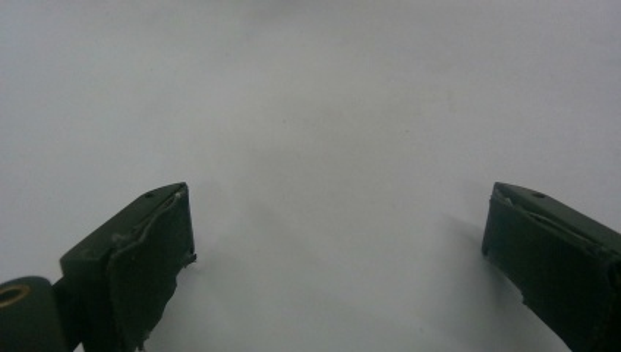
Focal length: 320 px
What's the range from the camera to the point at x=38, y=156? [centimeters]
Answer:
Roughly 13.6 cm
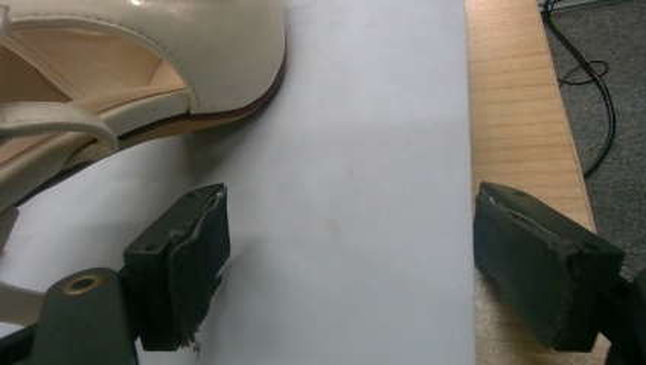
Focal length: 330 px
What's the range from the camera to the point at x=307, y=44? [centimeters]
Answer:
Roughly 15.9 cm
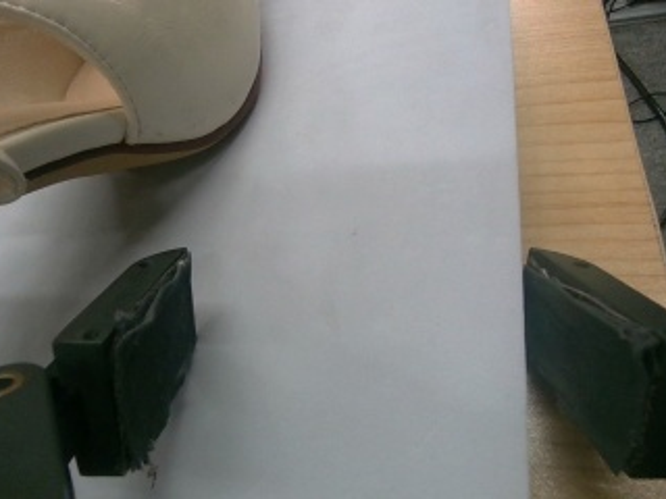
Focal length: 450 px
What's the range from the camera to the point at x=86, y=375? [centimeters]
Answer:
Roughly 6.0 cm
